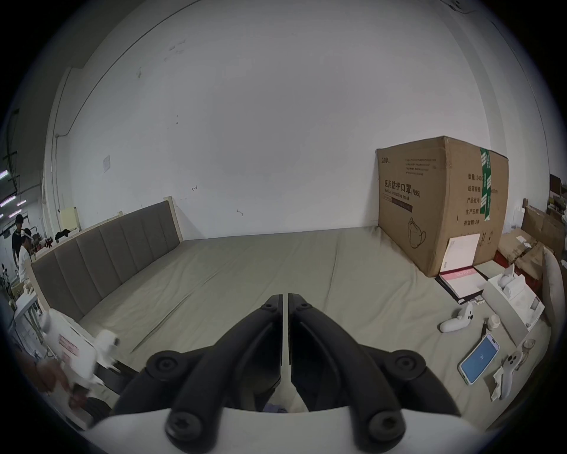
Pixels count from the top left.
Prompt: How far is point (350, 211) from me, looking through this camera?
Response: 102.3 centimetres

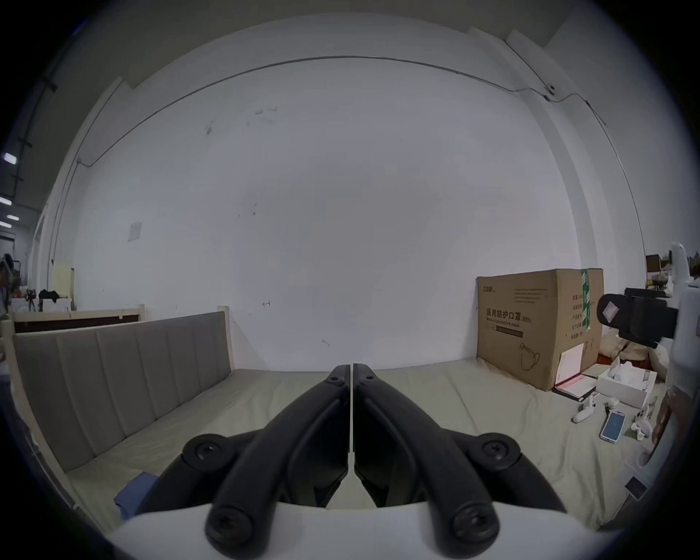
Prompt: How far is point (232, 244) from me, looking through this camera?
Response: 112.4 centimetres

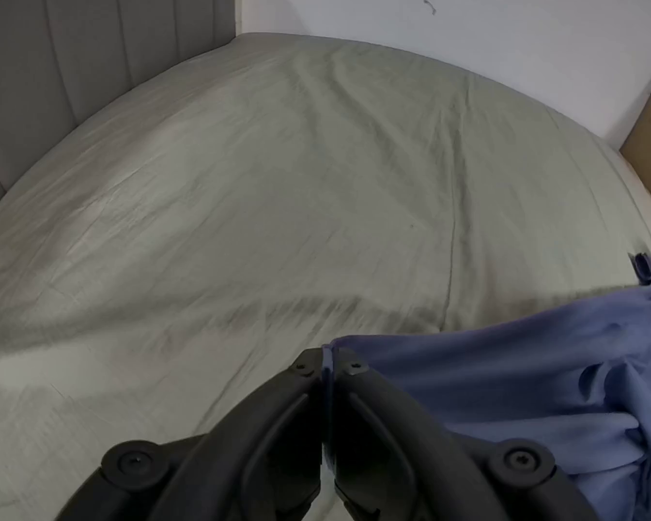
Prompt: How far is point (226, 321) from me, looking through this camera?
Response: 16.5 centimetres

